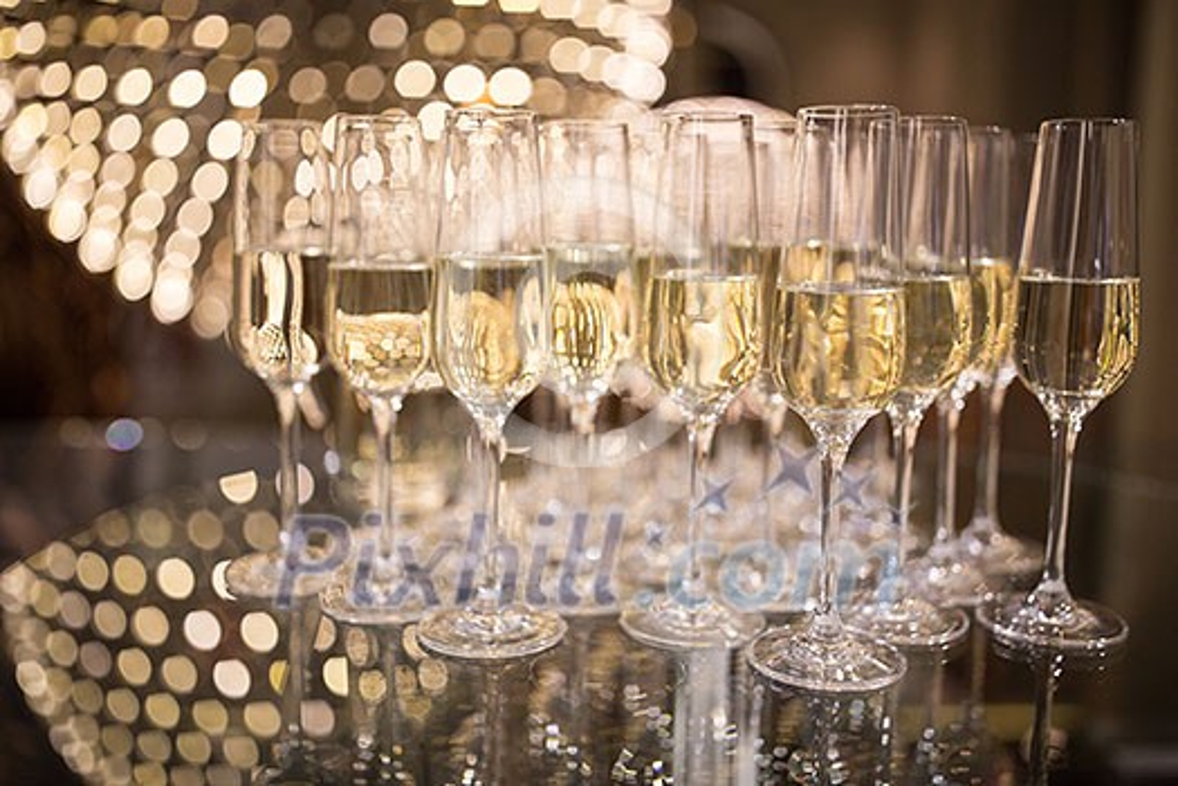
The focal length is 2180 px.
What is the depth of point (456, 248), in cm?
88.8
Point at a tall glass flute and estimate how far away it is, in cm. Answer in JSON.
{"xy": [838, 362], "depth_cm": 85.8}
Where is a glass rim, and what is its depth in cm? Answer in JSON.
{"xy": [849, 111], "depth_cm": 85.5}
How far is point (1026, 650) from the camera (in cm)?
91.9
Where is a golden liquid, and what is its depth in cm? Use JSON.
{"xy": [490, 328], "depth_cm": 88.9}
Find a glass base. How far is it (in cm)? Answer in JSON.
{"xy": [826, 659], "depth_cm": 88.2}
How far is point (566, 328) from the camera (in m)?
0.924
